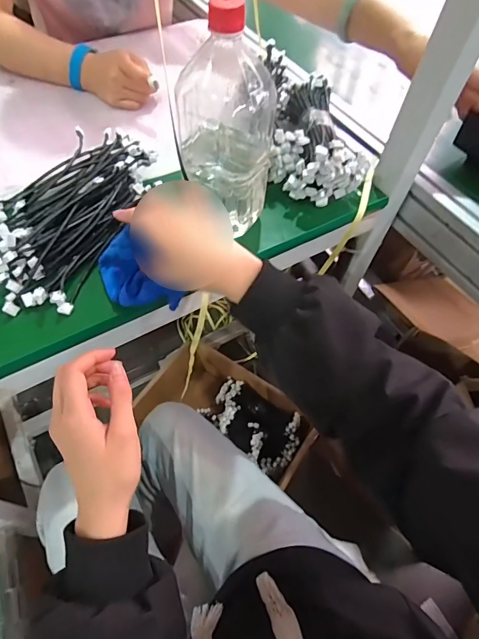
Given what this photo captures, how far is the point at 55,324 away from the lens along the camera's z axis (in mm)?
396

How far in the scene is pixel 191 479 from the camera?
21.08 inches

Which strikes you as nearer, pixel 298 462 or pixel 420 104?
pixel 420 104

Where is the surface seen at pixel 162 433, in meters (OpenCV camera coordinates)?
(-0.120, 0.176, 0.571)

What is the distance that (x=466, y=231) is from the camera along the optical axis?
50.9 centimetres

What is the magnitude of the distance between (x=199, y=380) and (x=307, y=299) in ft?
2.889

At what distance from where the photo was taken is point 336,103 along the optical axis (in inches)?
26.24

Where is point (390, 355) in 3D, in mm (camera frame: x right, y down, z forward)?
(134, 32, 343)

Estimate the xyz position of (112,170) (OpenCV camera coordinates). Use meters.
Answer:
(-0.161, -0.187, 0.477)

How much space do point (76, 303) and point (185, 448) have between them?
0.270m

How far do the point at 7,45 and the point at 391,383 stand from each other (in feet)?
2.418

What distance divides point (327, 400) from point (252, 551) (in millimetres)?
246

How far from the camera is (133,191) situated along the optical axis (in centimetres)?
46.7

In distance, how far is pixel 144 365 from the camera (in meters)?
1.226

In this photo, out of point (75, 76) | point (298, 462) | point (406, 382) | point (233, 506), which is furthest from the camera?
point (298, 462)

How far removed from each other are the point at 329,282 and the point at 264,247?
0.143 metres

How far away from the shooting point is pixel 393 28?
0.512 m

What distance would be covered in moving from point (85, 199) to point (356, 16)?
44.1cm

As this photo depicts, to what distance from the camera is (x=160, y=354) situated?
1.255m

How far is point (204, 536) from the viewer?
0.495 m

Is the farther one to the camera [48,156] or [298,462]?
[298,462]

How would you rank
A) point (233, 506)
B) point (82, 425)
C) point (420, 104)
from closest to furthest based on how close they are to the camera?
point (82, 425) → point (420, 104) → point (233, 506)

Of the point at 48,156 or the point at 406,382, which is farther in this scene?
the point at 48,156
